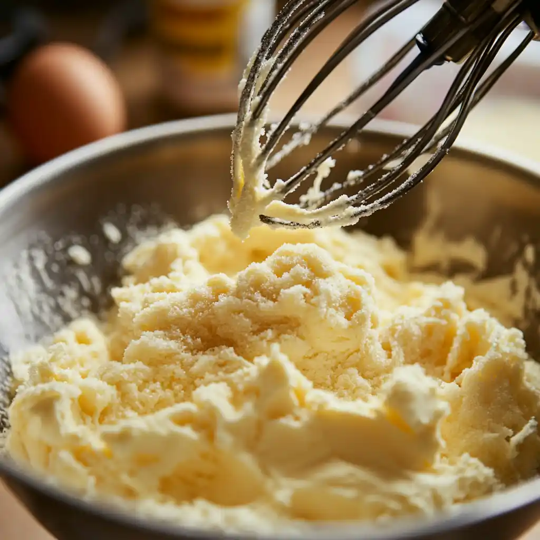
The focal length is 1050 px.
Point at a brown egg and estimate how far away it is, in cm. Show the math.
Location: (63, 100)
Opposite edges: (10, 121), (116, 81)
Size in the image = sqrt((116 - 10)**2 + (121 - 81)**2) = 113 px
True size ~ 4.4 cm
Distance = focal length * true size / size in the image = 1050 * 4.4 / 113 = 40.9 cm
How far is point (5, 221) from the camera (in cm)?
30.5
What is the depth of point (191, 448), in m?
0.257
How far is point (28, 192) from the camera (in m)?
0.310
